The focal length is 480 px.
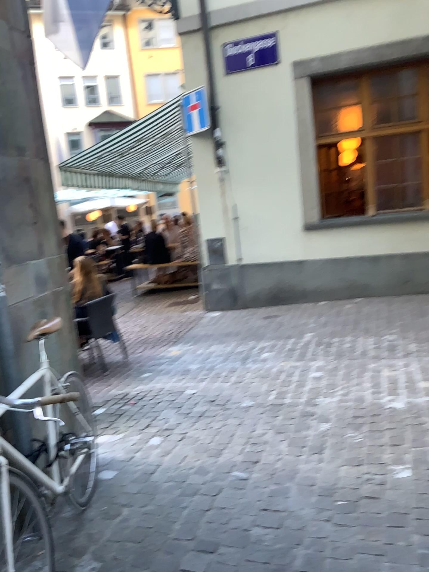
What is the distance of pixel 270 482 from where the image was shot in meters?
2.42

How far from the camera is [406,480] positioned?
229 centimetres

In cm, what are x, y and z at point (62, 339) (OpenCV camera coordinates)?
(-85, 34, 268)

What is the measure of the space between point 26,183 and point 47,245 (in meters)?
0.35

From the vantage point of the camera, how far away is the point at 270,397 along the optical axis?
3.58 meters

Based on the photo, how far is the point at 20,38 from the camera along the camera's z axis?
243 cm

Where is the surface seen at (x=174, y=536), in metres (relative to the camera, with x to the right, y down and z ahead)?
(-0.17, 1.10, 2.04)

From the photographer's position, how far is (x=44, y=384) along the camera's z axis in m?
2.09

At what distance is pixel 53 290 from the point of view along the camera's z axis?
8.67ft

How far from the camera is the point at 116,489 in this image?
250 centimetres

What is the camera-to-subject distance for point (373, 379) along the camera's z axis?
363cm

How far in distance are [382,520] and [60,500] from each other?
5.05 ft

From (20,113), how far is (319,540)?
241 centimetres

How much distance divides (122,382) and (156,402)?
846 mm

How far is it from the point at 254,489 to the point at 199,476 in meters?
0.34

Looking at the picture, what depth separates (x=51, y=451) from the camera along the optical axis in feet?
7.08

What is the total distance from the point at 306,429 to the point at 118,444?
1.20 meters

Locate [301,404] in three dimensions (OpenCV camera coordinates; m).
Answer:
(0.62, 0.88, 3.37)
